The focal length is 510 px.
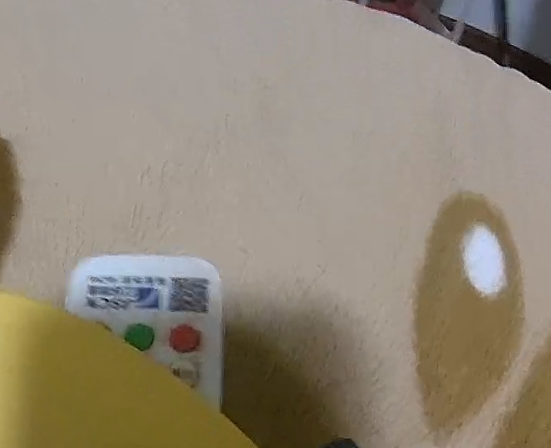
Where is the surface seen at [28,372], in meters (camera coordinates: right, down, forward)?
(-0.057, 0.034, 0.105)

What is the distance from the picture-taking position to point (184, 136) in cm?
19.1

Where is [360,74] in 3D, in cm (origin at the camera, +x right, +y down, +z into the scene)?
(4.4, -7.3, 24.3)

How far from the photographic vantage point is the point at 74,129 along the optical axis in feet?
0.606

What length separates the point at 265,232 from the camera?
16.9cm

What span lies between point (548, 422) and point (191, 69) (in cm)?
19.8

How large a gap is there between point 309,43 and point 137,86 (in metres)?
0.097

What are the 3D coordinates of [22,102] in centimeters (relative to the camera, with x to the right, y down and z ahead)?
(-10.1, -5.4, 19.0)

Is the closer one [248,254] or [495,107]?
[248,254]

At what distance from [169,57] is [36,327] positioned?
0.499ft

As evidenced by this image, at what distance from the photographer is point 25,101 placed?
0.191 metres

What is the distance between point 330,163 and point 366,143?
2.3cm

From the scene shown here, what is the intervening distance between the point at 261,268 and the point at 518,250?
0.107 metres

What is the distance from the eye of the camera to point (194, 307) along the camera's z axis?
131 millimetres

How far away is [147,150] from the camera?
184 millimetres

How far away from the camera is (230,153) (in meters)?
0.190

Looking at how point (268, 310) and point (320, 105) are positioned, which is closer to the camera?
point (268, 310)

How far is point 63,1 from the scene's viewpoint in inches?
9.94

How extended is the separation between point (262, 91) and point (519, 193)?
0.121m

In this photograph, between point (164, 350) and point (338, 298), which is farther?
point (338, 298)

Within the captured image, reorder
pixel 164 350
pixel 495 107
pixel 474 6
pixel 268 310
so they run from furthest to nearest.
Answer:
pixel 474 6
pixel 495 107
pixel 268 310
pixel 164 350

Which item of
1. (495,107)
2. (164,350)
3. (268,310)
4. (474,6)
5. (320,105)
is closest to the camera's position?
(164,350)

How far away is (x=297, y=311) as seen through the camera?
153 millimetres
